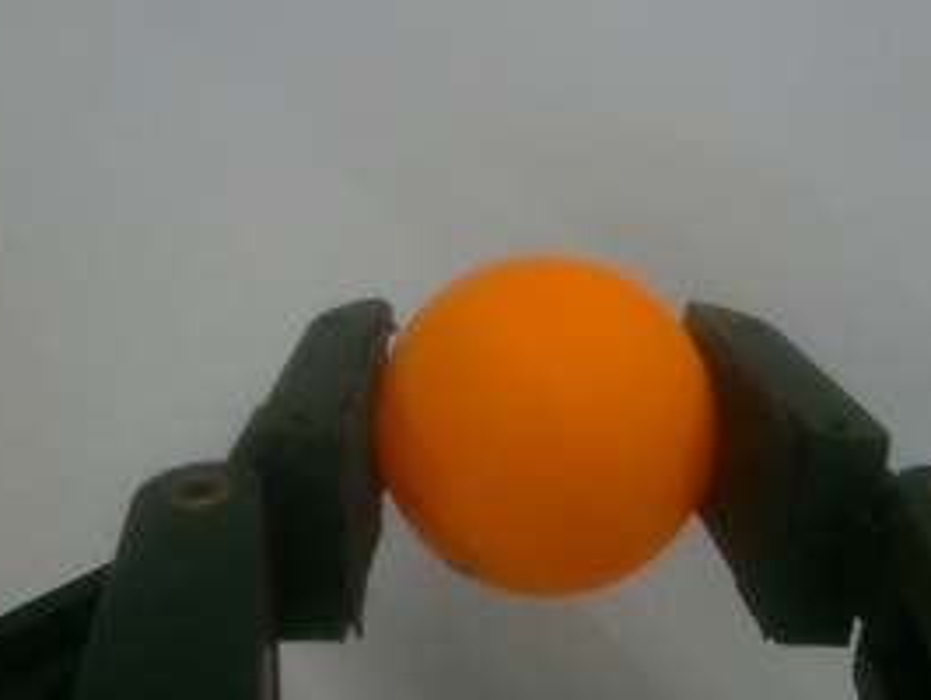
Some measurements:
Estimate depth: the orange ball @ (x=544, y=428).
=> Depth: 7 centimeters.
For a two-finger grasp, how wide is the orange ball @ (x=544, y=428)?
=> Close to 4 centimeters.
